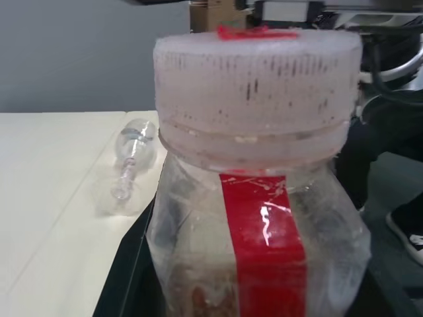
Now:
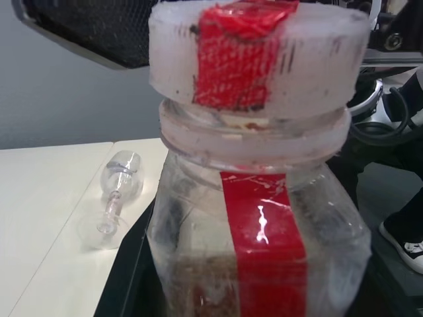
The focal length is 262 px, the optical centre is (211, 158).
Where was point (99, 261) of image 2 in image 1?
[112, 227]
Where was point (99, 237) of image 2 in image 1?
[113, 202]
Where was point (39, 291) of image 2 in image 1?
[54, 251]
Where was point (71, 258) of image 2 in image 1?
[85, 221]
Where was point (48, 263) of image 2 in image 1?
[62, 225]
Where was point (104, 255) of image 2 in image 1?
[118, 220]
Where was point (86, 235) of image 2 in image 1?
[100, 200]
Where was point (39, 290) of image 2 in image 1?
[54, 250]
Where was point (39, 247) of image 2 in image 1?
[52, 209]
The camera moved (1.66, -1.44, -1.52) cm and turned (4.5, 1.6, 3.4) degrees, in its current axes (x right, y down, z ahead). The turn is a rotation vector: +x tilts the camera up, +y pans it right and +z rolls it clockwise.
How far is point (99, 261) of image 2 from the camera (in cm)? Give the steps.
Same point in image 1: (112, 227)
Lens distortion: small
With the camera's turn undone = (112, 227) rotated by (-4.5, -1.6, -3.4) degrees = (106, 257)
Shift in x = 106 - 99 = 7 px, too small to triangulate
Depth by eye: about 33.7 cm
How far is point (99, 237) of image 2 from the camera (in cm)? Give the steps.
Same point in image 1: (113, 202)
Lens distortion: small
With the camera's turn undone = (113, 202) rotated by (-4.5, -1.6, -3.4) degrees = (106, 230)
Shift in x = 106 - 99 = 7 px, too small to triangulate
Depth by eye: about 37.1 cm
